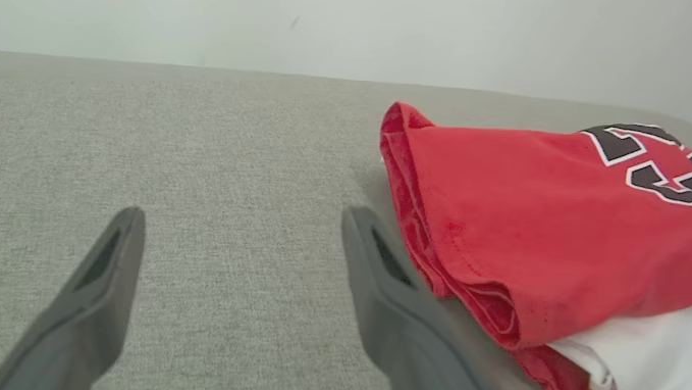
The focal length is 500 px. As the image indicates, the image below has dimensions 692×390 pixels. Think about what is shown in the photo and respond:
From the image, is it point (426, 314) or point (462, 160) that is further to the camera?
point (462, 160)

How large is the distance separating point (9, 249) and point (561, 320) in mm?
233

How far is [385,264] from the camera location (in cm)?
9.5

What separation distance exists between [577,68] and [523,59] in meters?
0.095

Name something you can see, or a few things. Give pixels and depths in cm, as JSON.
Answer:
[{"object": "garment", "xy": [565, 229], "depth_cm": 26.6}]

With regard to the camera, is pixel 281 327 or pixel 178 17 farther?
pixel 178 17

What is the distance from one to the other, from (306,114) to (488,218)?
0.526ft

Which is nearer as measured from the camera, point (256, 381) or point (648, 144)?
point (256, 381)

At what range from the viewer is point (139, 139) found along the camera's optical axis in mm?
279

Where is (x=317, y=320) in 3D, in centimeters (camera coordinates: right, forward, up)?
(-1.2, 20.9, -5.2)

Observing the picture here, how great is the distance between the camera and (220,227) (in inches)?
9.25

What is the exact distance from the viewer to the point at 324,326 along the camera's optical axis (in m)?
0.208

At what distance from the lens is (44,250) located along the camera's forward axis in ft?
0.632

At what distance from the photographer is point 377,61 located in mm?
718

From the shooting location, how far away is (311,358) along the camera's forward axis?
19.5cm

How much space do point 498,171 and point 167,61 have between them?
1.591 ft

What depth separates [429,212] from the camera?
0.261 meters

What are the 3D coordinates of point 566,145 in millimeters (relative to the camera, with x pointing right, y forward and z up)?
(127, 326, 29)
